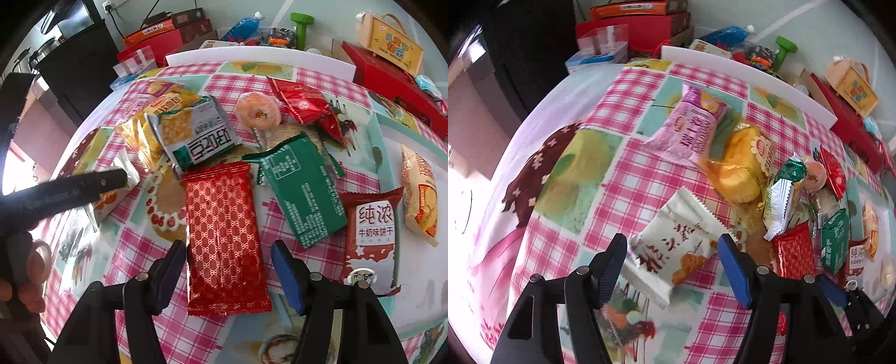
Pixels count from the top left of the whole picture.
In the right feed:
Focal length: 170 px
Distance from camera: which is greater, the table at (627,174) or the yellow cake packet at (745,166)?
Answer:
I think the table.
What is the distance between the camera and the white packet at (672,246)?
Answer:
It's roughly 12.5 cm from the lens.
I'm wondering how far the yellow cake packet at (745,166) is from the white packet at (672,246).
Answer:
Looks like 8.2 cm.
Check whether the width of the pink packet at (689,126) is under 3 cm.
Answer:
Nope
